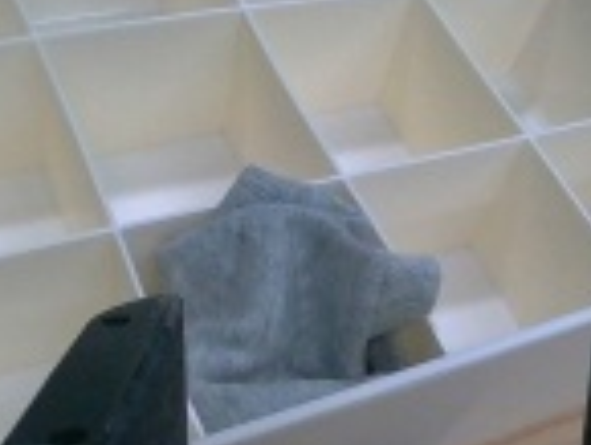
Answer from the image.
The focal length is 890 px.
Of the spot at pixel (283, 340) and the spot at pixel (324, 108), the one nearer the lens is the spot at pixel (283, 340).
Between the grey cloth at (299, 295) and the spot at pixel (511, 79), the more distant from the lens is the spot at pixel (511, 79).
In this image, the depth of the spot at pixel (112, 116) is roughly 0.259 m.
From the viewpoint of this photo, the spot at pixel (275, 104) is 0.245 m away.
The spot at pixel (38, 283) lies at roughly 0.195 m from the camera.
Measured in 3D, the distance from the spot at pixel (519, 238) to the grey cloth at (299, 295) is 0.087 m.
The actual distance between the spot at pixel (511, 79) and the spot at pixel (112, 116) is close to 0.147 m.
